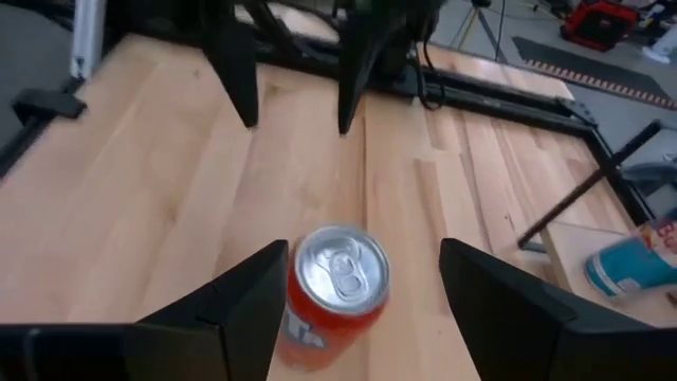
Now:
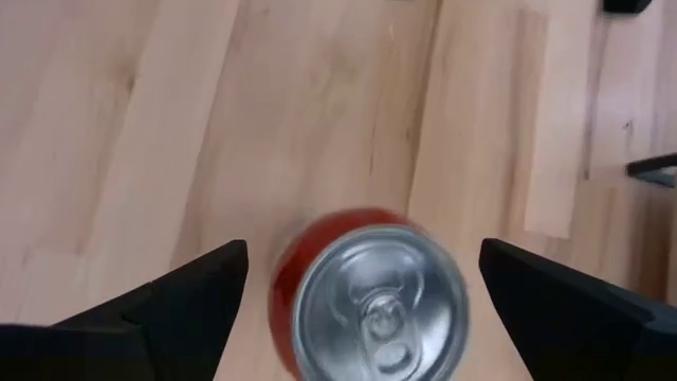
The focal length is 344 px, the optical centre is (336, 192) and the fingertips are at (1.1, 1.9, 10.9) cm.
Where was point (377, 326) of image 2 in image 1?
[339, 268]
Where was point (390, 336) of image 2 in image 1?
[347, 273]
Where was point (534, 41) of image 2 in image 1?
[429, 176]
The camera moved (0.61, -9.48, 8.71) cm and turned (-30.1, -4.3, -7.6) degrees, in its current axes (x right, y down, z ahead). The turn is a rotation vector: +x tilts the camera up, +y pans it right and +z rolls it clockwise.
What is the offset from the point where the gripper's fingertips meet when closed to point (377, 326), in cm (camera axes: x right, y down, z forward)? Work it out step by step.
In image 1: (339, 268)
Lens distortion: small
With the camera's turn undone = (339, 268) rotated by (30.1, 4.3, 7.6) degrees = (368, 85)
Disparity in y = 85 − 326 = -241 px
Pixels from centre = 85 − 192 = -107 px
Depth = (focal length × move down − pixels from centre × move ahead) / disparity = (344 × (-9.48) − (-107) × 8.71) / (-241) = (-3261.12 − (-931.97)) / (-241) = -2329.15 / (-241) = 9.7 cm
Right of the camera = (x − centre x) × depth / focal length = (377 − 336) × 9.7 / 344 = 1.2 cm
Down from the camera = (y − centre y) × depth / focal length = (326 − 192) × 9.7 / 344 = 3.8 cm
From the fingertips = (right, down, depth) − fingertips = (1.2, 3.8, 9.7) − (1.1, 1.9, 10.9) = (0.1, 1.9, -1.2) cm
If I closed now, would that point be between the fingertips? maybe
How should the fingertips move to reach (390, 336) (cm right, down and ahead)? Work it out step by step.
In image 1: (347, 273)
Lens distortion: small
With the camera's turn undone = (347, 273) rotated by (30.1, 4.3, 7.6) degrees = (375, 91)
Disparity in y = 91 − 336 = -245 px
Pixels from centre = 91 − 192 = -101 px
Depth = (focal length × move down − pixels from centre × move ahead) / disparity = (344 × (-9.48) − (-101) × 8.71) / (-245) = (-3261.12 − (-879.71)) / (-245) = -2381.41 / (-245) = 9.7 cm
Right of the camera = (x − centre x) × depth / focal length = (390 − 336) × 9.7 / 344 = 1.5 cm
Down from the camera = (y − centre y) × depth / focal length = (336 − 192) × 9.7 / 344 = 4.1 cm
From the fingertips = (right, down, depth) − fingertips = (1.5, 4.1, 9.7) − (1.1, 1.9, 10.9) = (0.4, 2.2, -1.2) cm
If I closed now, would that point be between the fingertips? maybe
